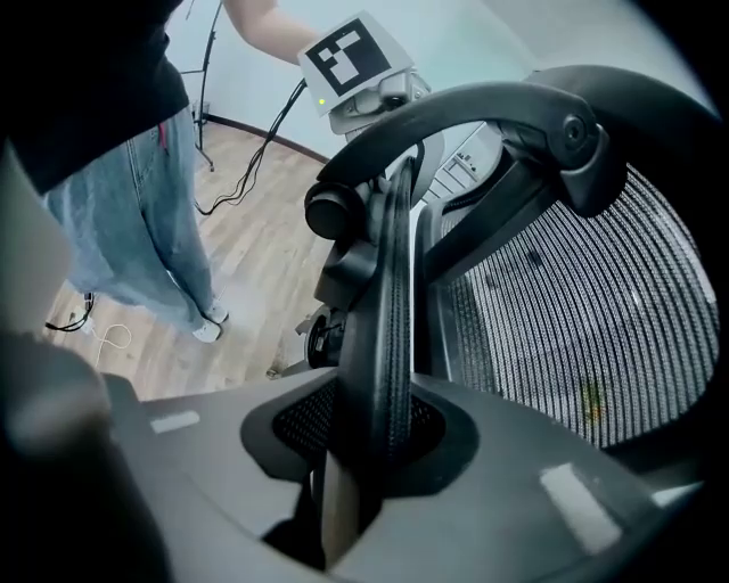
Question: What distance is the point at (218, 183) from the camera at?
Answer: 103.7 cm.

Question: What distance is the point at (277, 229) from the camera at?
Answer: 117.1 cm.

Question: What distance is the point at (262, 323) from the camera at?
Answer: 88.9 cm.

